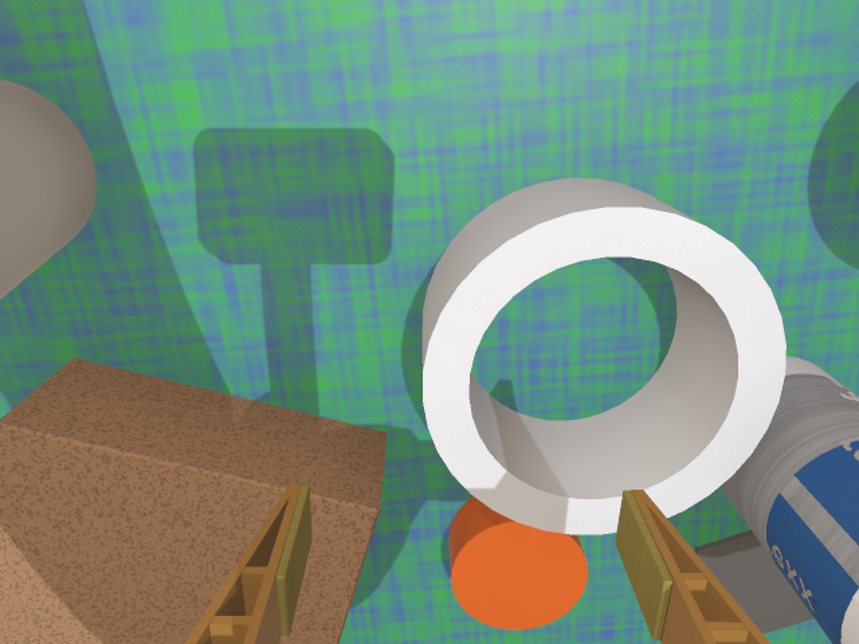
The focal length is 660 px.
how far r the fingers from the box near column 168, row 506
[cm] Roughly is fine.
11 centimetres.

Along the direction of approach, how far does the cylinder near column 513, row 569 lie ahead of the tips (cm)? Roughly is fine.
8 centimetres.

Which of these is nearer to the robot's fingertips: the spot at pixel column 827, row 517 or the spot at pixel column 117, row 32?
The spot at pixel column 827, row 517.

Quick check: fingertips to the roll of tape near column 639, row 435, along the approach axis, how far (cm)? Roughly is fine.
8 centimetres.

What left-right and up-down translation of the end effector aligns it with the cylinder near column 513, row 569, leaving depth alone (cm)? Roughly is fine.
Right by 2 centimetres, down by 9 centimetres.

